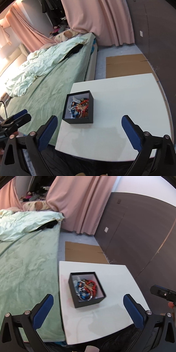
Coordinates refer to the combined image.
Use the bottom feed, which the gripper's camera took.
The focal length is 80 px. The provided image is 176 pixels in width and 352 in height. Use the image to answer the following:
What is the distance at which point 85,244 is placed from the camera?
153.5 cm

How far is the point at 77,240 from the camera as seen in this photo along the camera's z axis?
156.1cm

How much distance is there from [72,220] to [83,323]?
1673mm

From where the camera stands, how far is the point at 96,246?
1.616 m

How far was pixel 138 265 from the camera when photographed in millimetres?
808

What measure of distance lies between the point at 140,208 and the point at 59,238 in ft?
4.579

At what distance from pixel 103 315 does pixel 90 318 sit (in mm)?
56

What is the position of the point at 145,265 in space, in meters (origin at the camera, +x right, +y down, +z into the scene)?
(0.596, 0.005, 0.709)

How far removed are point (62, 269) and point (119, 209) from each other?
1.343 meters

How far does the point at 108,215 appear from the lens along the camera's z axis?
4.586ft

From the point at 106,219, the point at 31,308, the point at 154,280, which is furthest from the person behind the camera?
the point at 106,219

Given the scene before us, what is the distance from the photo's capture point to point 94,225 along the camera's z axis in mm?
1686

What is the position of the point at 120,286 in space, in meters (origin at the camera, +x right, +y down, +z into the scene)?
(0.170, 0.118, 0.400)

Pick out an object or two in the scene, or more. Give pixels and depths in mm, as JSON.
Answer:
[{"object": "dark wall", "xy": [148, 237], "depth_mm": 678}, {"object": "black open box", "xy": [87, 304], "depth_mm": 261}, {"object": "green sheet", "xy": [19, 270], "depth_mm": 279}, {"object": "small white table", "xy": [114, 318], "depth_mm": 264}]

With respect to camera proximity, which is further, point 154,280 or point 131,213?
point 131,213

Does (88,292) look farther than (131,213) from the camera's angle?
No

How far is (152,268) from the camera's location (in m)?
0.637

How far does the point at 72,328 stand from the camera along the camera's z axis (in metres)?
0.201
